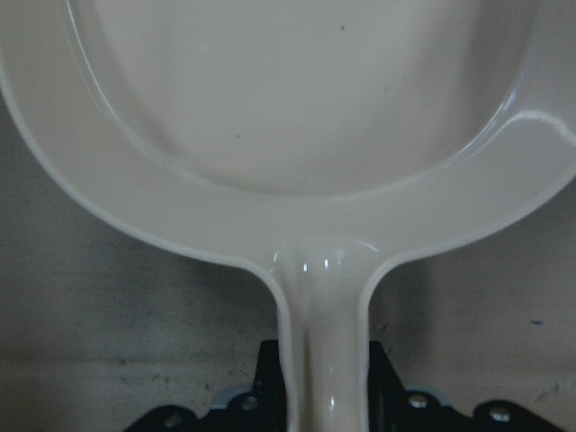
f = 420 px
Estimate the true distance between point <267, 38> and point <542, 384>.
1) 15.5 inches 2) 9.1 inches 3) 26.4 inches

2

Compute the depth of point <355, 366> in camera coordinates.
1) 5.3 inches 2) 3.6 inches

1

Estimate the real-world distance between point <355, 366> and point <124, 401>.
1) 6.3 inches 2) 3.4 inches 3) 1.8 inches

1

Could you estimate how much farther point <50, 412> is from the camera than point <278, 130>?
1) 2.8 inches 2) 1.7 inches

2

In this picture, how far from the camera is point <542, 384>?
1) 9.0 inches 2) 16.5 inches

1

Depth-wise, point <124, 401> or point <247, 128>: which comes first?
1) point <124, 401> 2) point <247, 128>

2

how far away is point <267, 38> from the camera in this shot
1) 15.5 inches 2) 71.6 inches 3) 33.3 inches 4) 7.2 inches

4

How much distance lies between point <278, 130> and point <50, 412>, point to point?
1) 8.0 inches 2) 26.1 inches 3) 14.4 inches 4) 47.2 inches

1

